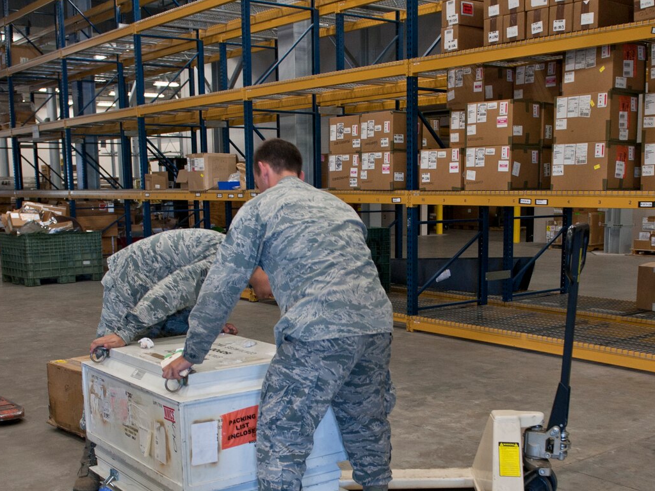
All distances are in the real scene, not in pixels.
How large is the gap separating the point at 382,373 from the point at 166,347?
1014 mm

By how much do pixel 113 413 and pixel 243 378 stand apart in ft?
2.48

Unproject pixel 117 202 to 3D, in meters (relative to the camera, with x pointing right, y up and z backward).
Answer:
(-5.29, 1.06, -20.10)

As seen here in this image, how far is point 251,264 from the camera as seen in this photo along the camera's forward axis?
3193 millimetres

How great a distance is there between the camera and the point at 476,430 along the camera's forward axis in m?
4.81

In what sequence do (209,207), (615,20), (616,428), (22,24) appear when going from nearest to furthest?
(616,428) < (615,20) < (209,207) < (22,24)

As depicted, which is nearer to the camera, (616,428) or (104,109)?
(616,428)

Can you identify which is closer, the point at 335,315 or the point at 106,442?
the point at 335,315

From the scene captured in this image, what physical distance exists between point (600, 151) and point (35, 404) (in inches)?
187

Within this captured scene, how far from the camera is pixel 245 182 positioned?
35.6 ft

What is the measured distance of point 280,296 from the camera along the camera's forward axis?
3.22m

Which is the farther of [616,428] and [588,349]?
[588,349]

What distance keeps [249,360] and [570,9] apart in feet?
14.8

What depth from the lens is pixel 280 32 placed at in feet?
40.9

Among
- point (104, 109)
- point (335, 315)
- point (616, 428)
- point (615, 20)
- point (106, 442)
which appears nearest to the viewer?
point (335, 315)

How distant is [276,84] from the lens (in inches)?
384

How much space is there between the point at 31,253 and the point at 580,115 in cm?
876

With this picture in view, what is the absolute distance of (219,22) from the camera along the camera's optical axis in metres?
12.0

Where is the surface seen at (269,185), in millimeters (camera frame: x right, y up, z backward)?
(-247, 258, -3411)

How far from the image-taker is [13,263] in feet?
40.9

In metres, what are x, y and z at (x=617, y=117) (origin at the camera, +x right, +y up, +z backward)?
(2.33, 1.03, -6.20)

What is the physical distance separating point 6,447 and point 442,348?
3.95 m

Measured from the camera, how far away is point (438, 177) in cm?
775
